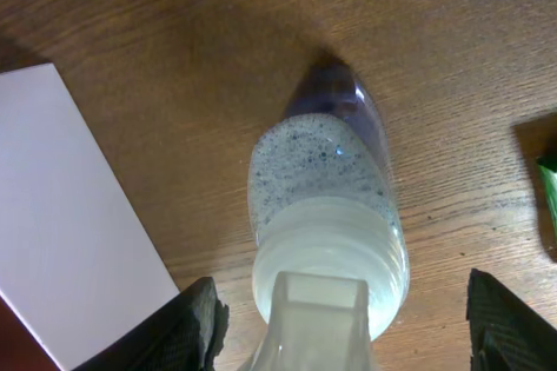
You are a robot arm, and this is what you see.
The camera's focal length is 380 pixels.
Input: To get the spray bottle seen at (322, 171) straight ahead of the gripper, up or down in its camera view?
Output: up
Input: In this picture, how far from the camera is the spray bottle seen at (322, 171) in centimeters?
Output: around 11.3 cm
